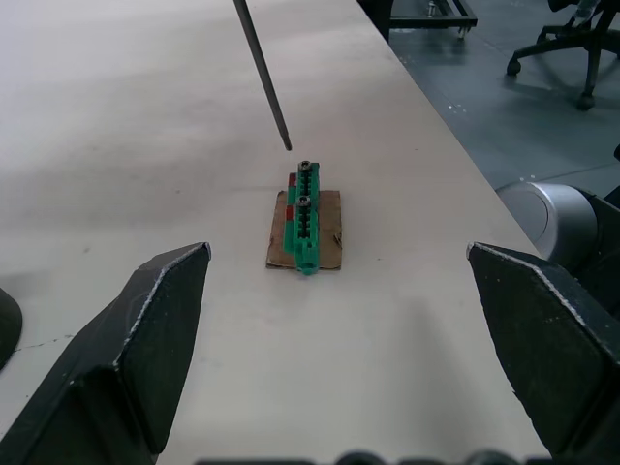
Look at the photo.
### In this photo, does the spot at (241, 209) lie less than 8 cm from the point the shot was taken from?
no

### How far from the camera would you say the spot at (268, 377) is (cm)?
About 11.2 cm.

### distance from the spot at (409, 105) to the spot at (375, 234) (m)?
It's about 0.100 m.

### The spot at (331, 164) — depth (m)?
Somewhere near 0.178 m.

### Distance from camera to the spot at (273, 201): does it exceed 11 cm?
yes

